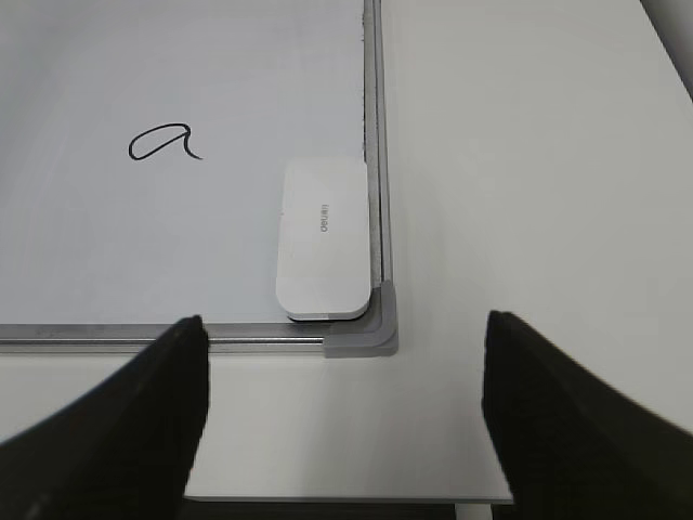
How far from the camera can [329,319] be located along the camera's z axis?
0.322 meters

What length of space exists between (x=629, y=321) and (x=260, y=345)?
0.774ft

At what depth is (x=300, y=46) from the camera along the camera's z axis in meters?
0.515

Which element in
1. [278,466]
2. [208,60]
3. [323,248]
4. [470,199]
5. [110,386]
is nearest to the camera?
[110,386]

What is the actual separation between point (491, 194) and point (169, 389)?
347 millimetres

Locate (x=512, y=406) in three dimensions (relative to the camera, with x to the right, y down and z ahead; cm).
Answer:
(3.1, 3.2, 10.2)

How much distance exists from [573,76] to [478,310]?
10.18 inches

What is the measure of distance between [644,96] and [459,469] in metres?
0.356

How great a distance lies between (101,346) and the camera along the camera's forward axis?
0.341 meters

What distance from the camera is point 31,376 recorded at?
1.110 feet

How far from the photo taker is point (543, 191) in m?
0.406

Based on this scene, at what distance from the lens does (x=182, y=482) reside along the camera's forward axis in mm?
105

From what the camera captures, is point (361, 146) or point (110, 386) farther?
point (361, 146)

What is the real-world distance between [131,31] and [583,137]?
440 millimetres

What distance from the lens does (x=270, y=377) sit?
0.332 metres

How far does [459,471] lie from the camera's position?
0.974ft

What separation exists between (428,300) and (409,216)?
2.83 inches

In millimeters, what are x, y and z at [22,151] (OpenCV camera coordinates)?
(-273, -75, 448)

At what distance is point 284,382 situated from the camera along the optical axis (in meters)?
0.329

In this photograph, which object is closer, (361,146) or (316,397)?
(316,397)

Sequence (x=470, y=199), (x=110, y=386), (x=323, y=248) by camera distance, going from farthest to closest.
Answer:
(x=470, y=199)
(x=323, y=248)
(x=110, y=386)

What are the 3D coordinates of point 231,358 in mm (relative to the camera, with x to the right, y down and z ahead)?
(-75, 75, 340)

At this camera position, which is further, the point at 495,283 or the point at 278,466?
the point at 495,283

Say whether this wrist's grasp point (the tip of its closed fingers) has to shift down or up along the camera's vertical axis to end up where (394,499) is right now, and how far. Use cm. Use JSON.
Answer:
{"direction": "down", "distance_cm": 11.6}

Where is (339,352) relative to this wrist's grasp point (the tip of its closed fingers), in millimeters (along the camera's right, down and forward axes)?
(-5, 45, 213)

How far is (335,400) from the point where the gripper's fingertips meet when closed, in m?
0.214

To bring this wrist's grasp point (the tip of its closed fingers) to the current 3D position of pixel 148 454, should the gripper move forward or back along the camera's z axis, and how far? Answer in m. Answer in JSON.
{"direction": "back", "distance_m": 0.033}
